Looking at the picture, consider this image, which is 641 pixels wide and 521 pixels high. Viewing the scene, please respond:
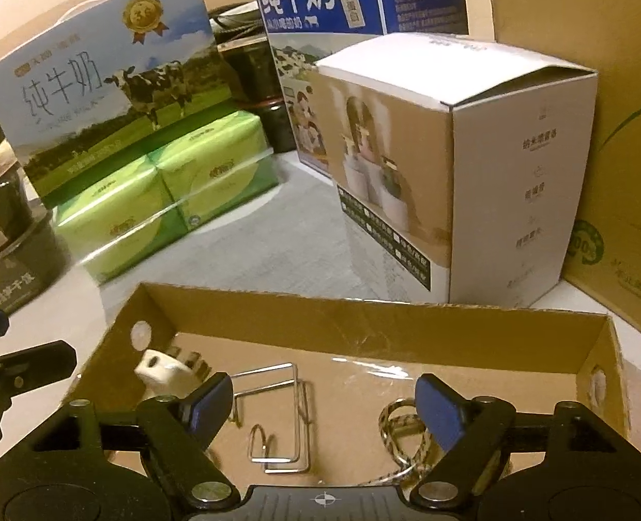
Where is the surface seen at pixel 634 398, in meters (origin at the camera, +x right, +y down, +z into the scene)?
(0.217, 0.090, 0.189)

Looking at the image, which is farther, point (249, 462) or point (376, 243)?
point (376, 243)

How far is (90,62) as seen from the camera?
0.33 m

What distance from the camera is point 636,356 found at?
210 millimetres

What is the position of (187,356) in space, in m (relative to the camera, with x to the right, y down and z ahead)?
(-0.107, 0.076, 0.292)

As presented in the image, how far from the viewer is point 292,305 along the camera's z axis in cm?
24.6

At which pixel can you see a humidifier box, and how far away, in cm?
(455, 172), 15.7 cm

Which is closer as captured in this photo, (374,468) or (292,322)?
(374,468)

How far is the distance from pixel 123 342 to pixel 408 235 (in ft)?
0.72

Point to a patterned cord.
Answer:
(400,438)

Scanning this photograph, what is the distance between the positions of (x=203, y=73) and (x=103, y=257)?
0.793ft

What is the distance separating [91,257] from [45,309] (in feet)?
0.39

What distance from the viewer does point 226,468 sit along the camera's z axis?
0.22 metres

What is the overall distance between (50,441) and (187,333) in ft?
0.86

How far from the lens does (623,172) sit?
0.623 feet

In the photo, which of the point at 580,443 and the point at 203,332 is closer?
the point at 580,443

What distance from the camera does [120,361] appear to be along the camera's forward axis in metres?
0.26

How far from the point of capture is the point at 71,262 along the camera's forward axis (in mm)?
466

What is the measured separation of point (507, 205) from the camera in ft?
0.61
